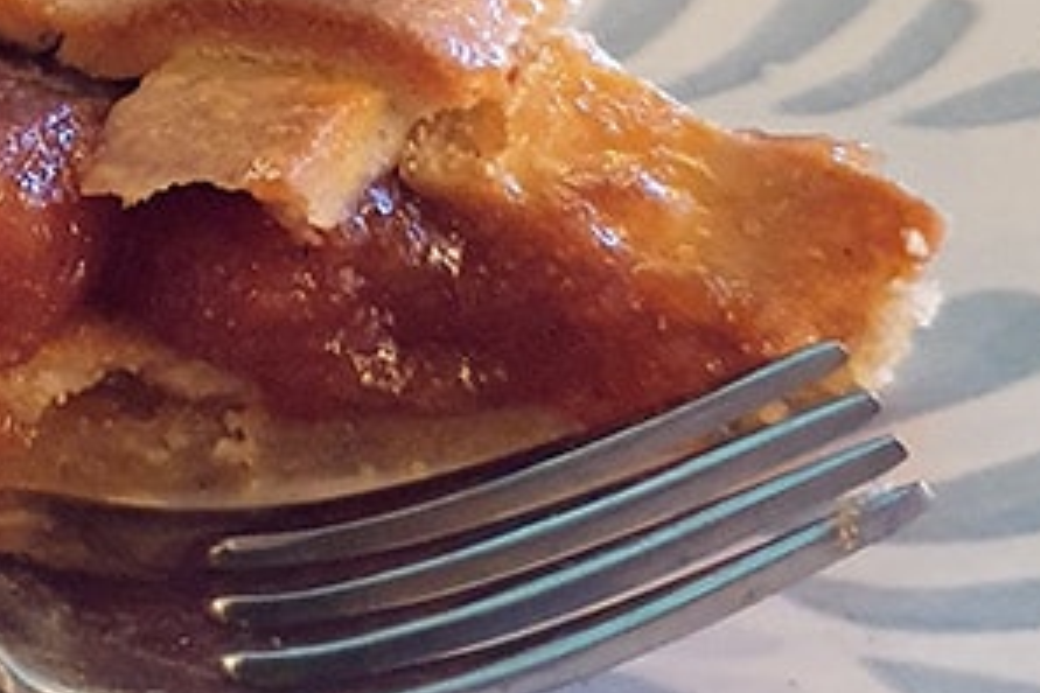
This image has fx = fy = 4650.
Input: What depth would a depth sensor at the camera report for the fork tines?
Output: It's about 30.9 cm away.
